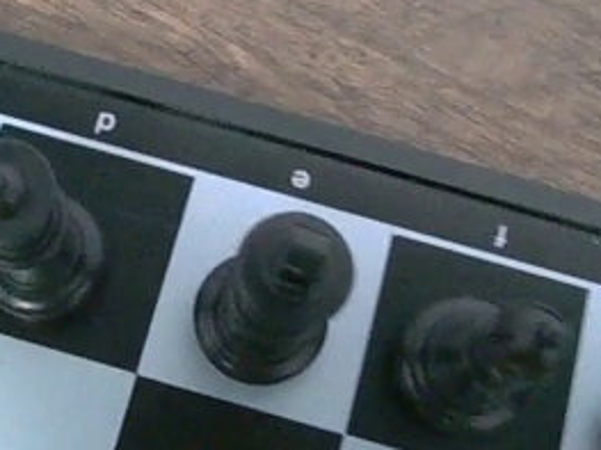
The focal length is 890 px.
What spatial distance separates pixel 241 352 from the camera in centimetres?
12.2

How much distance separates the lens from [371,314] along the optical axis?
13.7 centimetres

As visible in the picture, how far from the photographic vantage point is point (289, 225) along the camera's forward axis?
96mm

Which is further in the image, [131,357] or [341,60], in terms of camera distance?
[341,60]

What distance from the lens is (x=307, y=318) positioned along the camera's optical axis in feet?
0.327

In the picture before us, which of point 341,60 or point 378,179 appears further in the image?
point 341,60

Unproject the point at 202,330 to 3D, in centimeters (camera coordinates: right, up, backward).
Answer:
(-1.4, -1.5, -12.8)

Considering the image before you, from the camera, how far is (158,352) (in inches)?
5.12

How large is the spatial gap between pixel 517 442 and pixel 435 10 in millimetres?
81

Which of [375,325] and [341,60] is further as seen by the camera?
[341,60]

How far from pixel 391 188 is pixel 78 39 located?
0.207ft

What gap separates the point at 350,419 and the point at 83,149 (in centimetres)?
5.7

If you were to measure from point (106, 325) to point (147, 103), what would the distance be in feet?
0.117

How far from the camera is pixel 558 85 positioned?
17.1 centimetres

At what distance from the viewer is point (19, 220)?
0.095m

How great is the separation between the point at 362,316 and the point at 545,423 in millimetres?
31

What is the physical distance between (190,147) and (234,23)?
35mm

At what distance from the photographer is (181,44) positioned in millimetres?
162

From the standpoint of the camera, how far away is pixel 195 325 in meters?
0.129

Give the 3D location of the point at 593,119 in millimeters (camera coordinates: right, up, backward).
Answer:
(53, 19, -170)

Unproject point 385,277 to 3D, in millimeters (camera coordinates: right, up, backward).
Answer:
(12, -8, -139)
